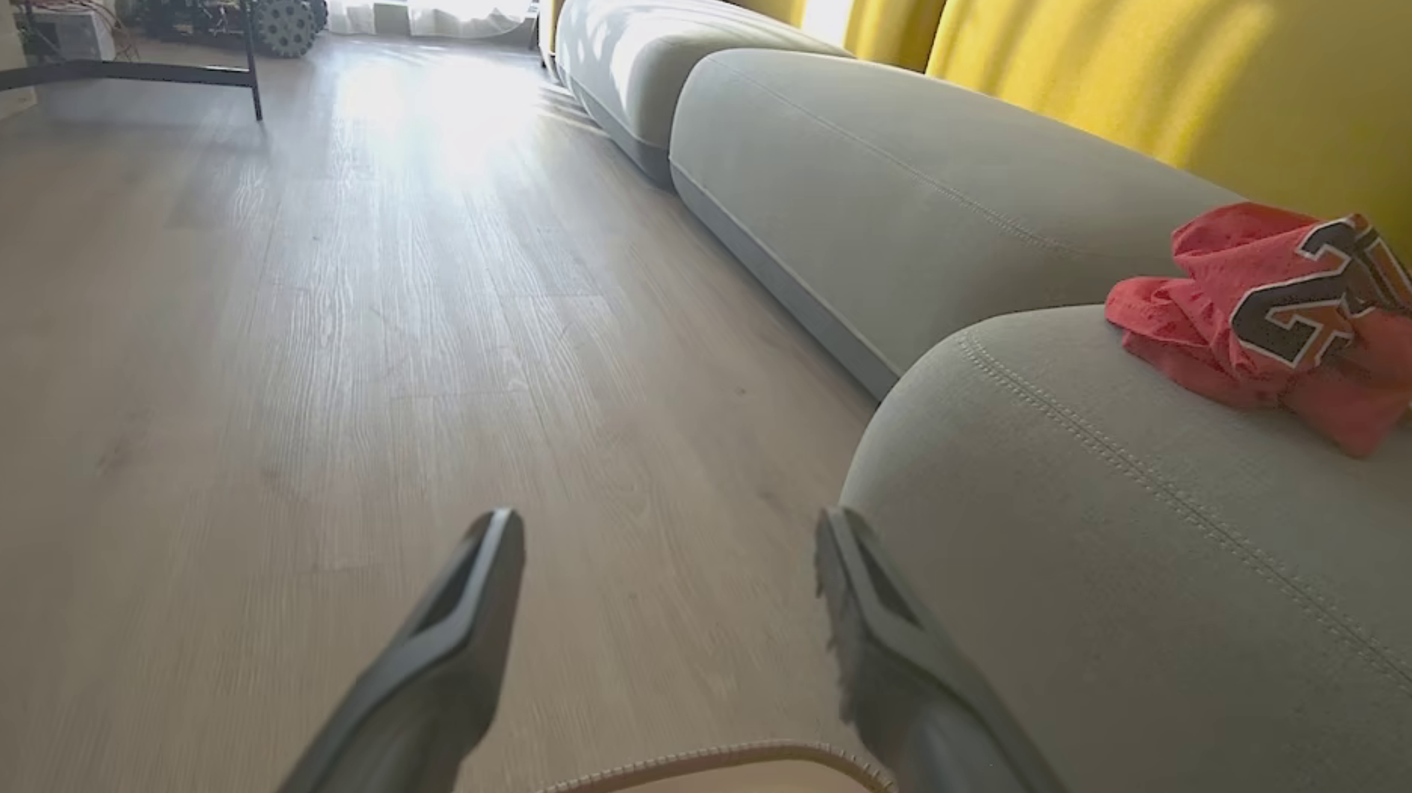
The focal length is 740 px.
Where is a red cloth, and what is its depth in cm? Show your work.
Position in the image: (1301, 324)
Edges: (1262, 405), (1336, 220)
Span in the image = sqrt((1336 - 1262)**2 + (405 - 220)**2) = 199 px
True span ~ 10.9 cm
Depth = focal length * true span / span in the image = 740 * 10.9 / 199 = 40.5 cm
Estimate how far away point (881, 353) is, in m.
1.026
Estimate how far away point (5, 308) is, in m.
1.046
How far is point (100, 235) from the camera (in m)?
1.274
